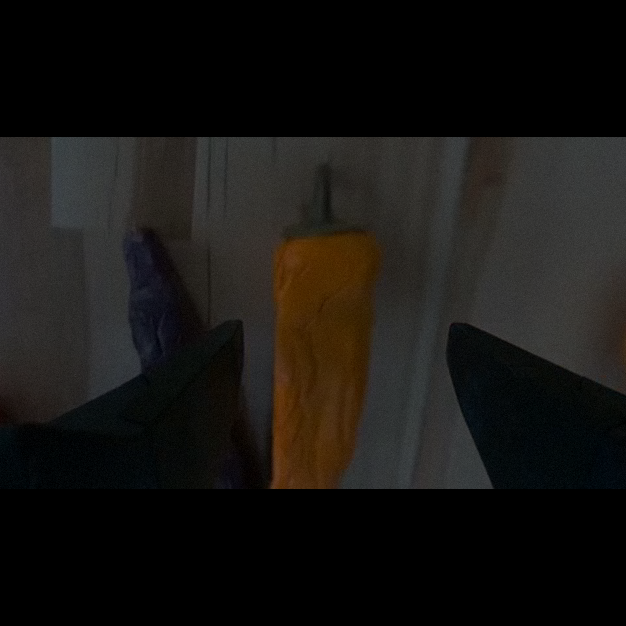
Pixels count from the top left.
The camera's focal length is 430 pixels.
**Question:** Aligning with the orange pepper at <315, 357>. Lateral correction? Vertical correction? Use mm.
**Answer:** 10 millimetres left, then 7 millimetres down

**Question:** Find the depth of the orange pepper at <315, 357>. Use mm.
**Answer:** ~116 millimetres

